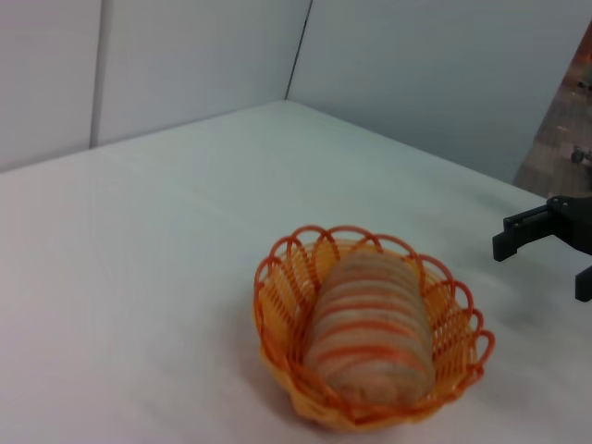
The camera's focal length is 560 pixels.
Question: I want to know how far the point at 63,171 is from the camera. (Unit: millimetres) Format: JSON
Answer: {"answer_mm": 471}

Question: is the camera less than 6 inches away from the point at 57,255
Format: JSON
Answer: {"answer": false}

